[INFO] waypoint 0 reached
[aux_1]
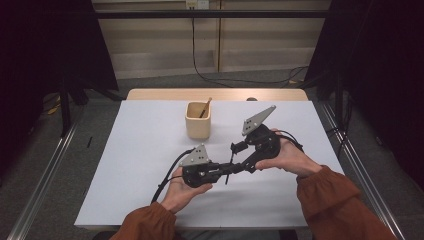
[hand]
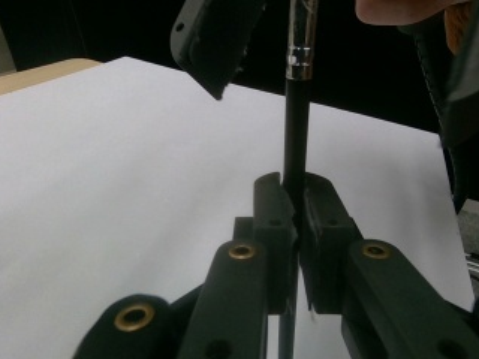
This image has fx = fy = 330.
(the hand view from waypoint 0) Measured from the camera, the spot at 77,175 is 27.8cm away.
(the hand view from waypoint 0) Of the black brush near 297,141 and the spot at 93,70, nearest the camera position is the black brush near 297,141.
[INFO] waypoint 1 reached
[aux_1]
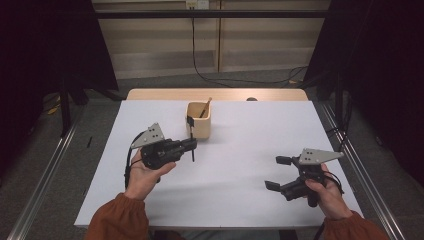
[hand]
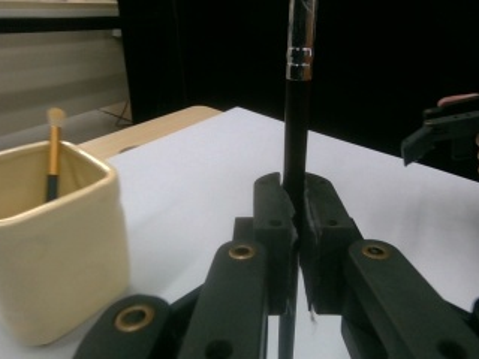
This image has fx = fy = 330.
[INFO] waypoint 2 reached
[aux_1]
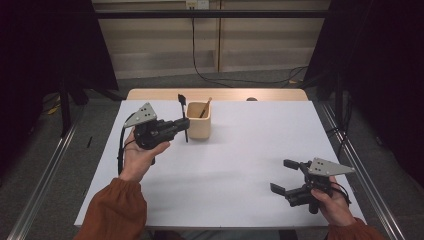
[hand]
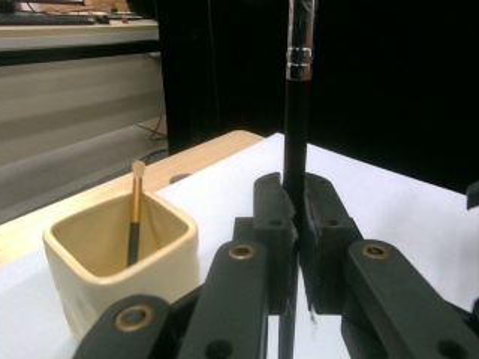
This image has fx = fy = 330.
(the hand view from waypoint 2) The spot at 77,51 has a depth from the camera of 101.6cm.
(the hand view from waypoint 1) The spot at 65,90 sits 154.4cm from the camera.
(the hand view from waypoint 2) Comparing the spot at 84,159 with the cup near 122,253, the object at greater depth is the spot at 84,159.
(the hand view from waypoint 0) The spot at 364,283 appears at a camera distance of 6.0cm.
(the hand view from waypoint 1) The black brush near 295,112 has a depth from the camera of 8.4cm.
